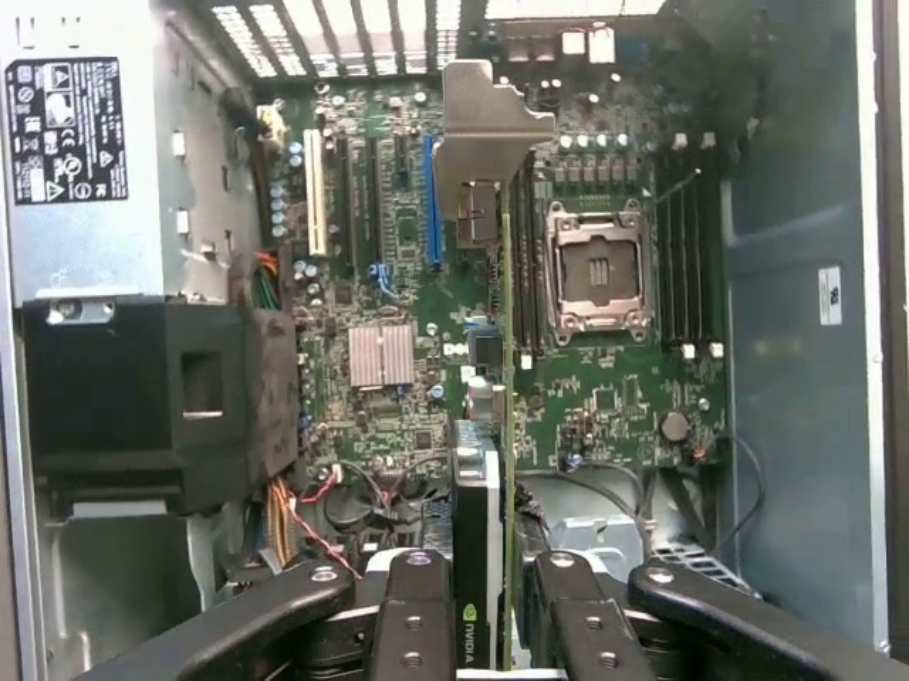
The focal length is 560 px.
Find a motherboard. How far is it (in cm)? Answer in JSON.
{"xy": [611, 206], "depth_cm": 40.0}
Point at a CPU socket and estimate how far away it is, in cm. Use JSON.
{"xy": [598, 251], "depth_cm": 39.8}
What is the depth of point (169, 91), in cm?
26.8
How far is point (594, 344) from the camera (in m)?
0.40
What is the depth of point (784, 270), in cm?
33.3
